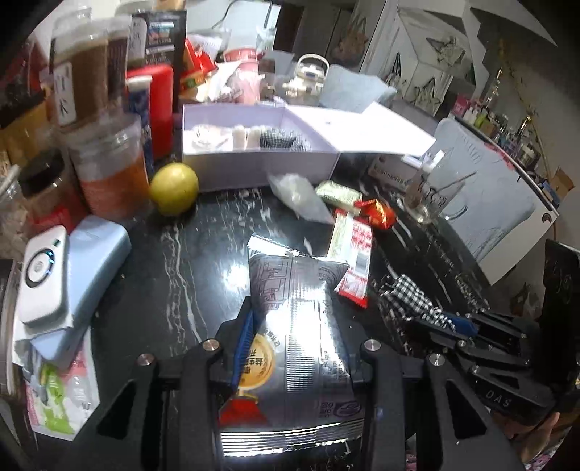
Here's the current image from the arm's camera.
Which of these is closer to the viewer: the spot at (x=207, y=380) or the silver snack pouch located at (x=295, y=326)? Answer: The spot at (x=207, y=380), it seems.
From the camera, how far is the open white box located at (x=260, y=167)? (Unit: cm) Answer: Looks like 28 centimetres.
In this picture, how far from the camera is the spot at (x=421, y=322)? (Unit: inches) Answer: About 5 inches from the camera.
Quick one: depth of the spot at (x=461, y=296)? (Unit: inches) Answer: It's roughly 10 inches from the lens.
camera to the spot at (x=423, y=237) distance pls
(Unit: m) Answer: Maybe 0.33 metres.
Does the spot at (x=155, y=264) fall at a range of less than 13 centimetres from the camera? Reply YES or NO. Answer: NO.
